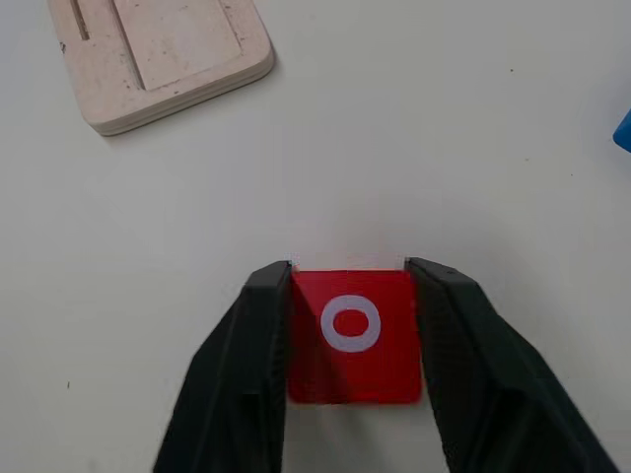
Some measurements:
Point (253, 277) and point (207, 133): which is further from the camera? Answer in a sentence.
That would be point (207, 133).

point (341, 354) or point (133, 162) nearer to camera
Answer in a sentence.
The nearer one is point (341, 354).

Okay, point (376, 379) versus point (116, 107): which one's closer to the camera? Answer in a sentence.
I'd say point (376, 379).

Please tell me the depth of point (106, 40) as seen from the camera. Tell me briefly.
Close to 12.8 centimeters.

What's the as-the-crow-flies distance from point (376, 379) to point (106, 40)? Answer in a sentence.
I get 13.5 centimeters.

Estimate the true distance between point (116, 107) and point (207, 133). Answer in a sentence.
They're about 2.9 centimeters apart.

